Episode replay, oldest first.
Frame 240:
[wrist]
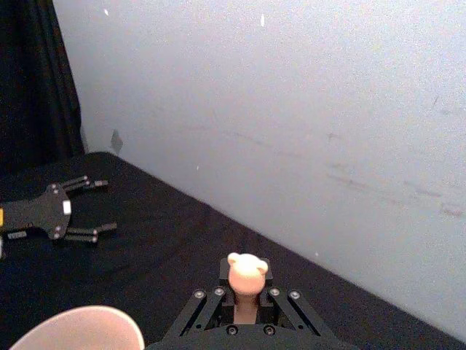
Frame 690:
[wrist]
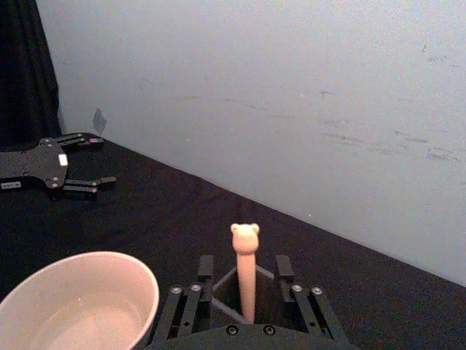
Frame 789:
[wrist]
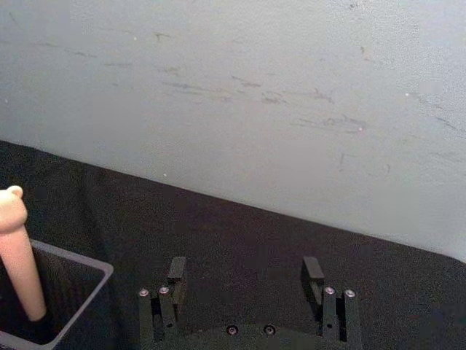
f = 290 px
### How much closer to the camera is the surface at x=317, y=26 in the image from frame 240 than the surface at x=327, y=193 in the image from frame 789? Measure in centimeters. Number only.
6

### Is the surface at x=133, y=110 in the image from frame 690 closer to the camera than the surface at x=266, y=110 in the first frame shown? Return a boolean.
False

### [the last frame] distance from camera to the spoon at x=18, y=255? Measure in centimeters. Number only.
15

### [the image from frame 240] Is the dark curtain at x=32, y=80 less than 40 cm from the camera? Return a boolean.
False

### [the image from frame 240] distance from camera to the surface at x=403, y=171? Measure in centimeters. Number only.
35

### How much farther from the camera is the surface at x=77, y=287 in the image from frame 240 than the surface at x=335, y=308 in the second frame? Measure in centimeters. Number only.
8

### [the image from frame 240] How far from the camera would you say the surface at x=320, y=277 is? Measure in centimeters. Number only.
45

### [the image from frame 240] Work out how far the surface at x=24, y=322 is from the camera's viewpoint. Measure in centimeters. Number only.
37

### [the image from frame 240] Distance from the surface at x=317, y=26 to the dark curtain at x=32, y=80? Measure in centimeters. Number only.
84

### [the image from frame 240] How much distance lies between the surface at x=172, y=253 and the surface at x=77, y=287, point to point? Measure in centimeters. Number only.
15

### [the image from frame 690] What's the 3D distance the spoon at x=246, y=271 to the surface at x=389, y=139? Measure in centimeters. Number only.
31

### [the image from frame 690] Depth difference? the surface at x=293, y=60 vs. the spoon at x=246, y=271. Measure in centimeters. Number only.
25

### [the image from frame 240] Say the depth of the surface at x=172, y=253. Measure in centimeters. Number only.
49

